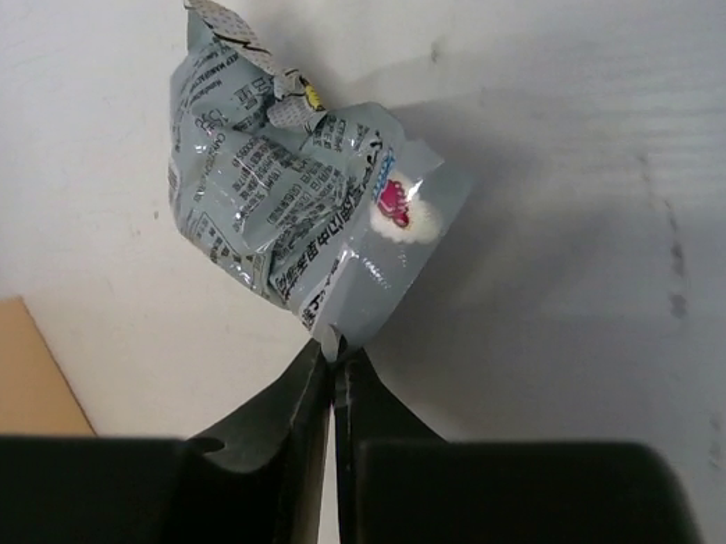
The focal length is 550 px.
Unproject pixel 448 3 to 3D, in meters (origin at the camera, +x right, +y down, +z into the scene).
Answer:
(0.019, -0.058, 0.119)

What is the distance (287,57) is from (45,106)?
0.14 meters

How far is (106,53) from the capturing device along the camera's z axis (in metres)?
0.19

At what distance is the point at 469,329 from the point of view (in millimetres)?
134

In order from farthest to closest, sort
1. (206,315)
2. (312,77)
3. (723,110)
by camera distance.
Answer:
(206,315) > (312,77) > (723,110)

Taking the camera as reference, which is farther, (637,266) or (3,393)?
(3,393)

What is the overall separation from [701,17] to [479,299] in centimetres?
6.9

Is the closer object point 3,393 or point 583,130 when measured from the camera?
point 583,130

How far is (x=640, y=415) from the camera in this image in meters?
0.12

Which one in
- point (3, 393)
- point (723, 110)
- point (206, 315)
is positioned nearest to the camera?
point (723, 110)

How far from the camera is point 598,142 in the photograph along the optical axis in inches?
4.25

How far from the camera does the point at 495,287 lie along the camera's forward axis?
12.8cm

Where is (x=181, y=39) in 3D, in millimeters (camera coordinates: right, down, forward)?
(-57, -72, 170)

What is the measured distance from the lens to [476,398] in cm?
13.8

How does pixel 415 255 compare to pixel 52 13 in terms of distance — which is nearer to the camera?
pixel 415 255

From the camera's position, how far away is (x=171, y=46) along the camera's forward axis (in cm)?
17.3

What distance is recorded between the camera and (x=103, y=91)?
0.658ft

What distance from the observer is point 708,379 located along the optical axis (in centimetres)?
10.6

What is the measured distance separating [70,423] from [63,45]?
0.581 feet

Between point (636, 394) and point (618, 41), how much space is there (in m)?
0.07

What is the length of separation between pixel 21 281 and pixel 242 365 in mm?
168

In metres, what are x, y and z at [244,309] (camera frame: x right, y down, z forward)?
(-0.040, 0.013, 0.182)

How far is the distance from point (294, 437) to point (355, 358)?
4.3 cm
